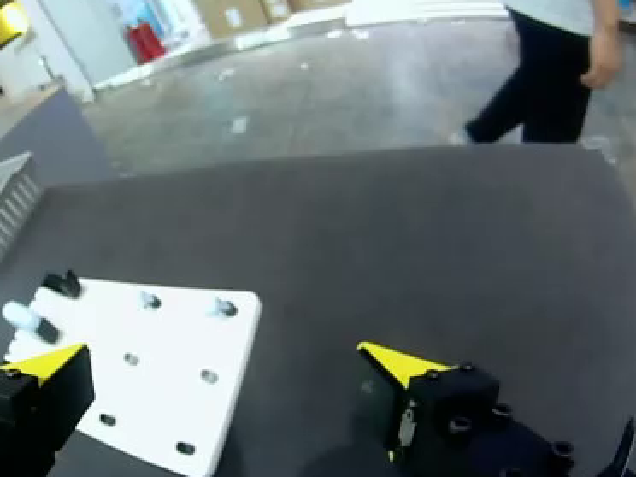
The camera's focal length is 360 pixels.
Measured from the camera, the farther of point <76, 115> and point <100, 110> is point <100, 110>.
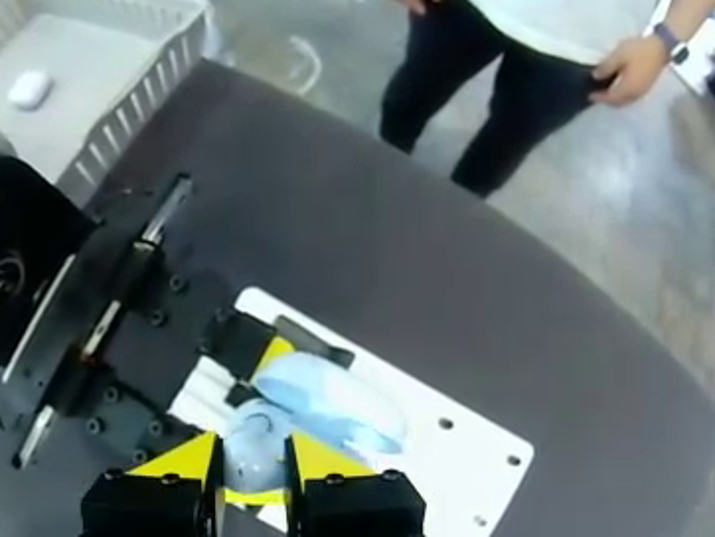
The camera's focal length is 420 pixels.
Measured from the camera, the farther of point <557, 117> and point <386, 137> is point <386, 137>.
